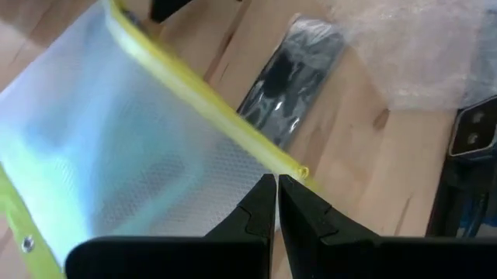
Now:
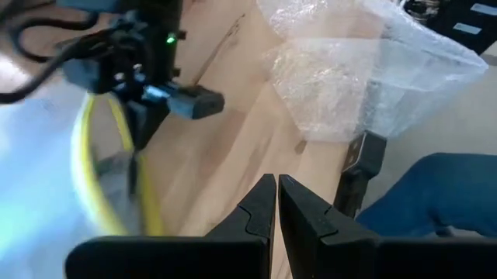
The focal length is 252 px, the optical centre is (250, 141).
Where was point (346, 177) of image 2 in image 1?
[457, 163]
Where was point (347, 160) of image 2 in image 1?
[461, 138]
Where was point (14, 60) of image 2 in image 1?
[20, 30]
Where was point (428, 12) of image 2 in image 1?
out of view
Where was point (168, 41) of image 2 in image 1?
moved
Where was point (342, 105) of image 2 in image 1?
[448, 53]
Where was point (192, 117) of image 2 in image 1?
moved
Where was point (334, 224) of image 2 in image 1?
on the gripper
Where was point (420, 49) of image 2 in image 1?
out of view
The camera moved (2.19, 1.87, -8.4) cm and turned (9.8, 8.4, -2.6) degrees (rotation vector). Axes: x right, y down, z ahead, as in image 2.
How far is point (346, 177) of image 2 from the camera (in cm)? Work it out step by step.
In image 1: (457, 163)
Lens distortion: small
Without the rotation = (457, 163) rotated by (-9.8, -8.4, 2.6) degrees = (405, 211)
Shift in x = 405 − 346 = 59 px
Pixels from centre = 405 − 250 = 155 px
Depth = (focal length × move right − pixels from centre × move ahead) / shift = (252 × 2.19 − 155 × (-8.4)) / 59 = (551.88 − (-1302)) / 59 = 1853.88 / 59 = 31.4 cm
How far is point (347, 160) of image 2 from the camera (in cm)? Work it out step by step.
In image 1: (461, 138)
Lens distortion: small
Without the rotation = (461, 138) rotated by (-9.8, -8.4, 2.6) degrees = (406, 188)
Shift in x = 406 − 347 = 59 px
Pixels from centre = 406 − 250 = 156 px
Depth = (focal length × move right − pixels from centre × move ahead) / shift = (252 × 2.19 − 156 × (-8.4)) / 59 = (551.88 − (-1310.4)) / 59 = 1862.28 / 59 = 31.6 cm
